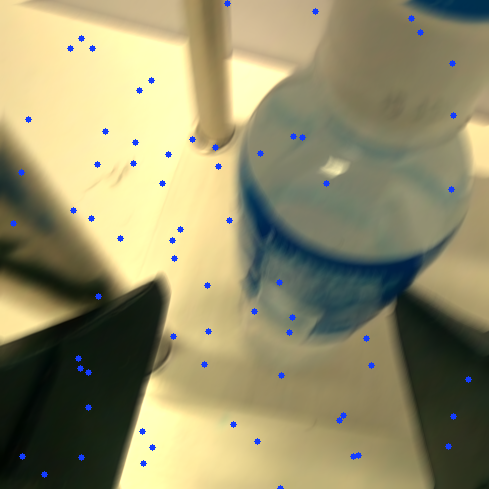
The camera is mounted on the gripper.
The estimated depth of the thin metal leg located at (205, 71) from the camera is 23.5 cm.
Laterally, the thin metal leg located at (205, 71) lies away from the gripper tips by 4.8 cm to the left.
